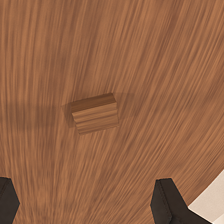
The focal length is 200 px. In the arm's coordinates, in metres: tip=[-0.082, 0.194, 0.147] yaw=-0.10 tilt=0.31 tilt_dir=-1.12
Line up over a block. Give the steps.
Block: at (95, 114)
Going straight down, the gripper lands at: (70, 95)
Error right in the picture ≈ 0.021 m
Error up in the picture ≈ -0.012 m
Picture right, in the arm's axes = (cos(yaw), sin(yaw)) = (cos(-0.10), sin(-0.10)) = (0.995, -0.100)
Picture up, in the arm's axes = (-sin(yaw), cos(yaw)) = (0.100, 0.995)
Move = error right × picture right + error up × picture up = 0.021 × (0.995, -0.100) + (-0.012) × (0.100, 0.995) = (0.020, -0.014) m
Goal = tip + move = (-0.082, 0.194) + (0.020, -0.014) = (-0.062, 0.180) m
Distance to move = √(0.020² + (-0.014)²) = 0.024 m
Lined up before the move (within 0.02 m)? 0.024 ≥ 0.02, so no
